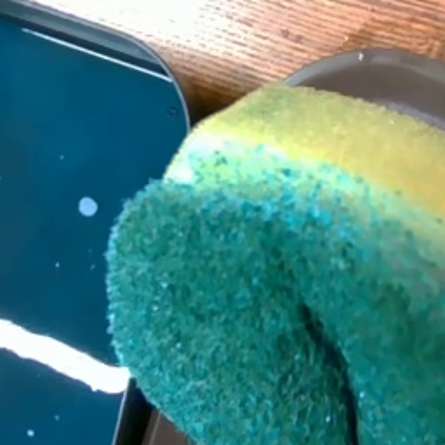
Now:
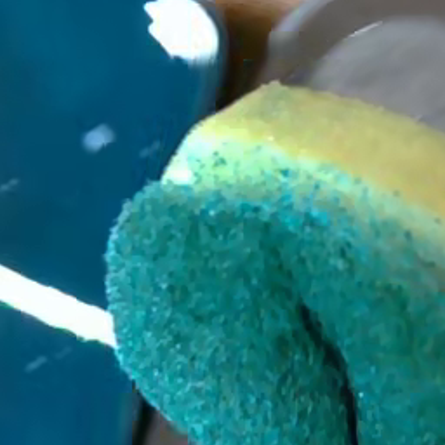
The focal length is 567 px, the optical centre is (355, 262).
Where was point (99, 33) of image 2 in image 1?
[95, 112]
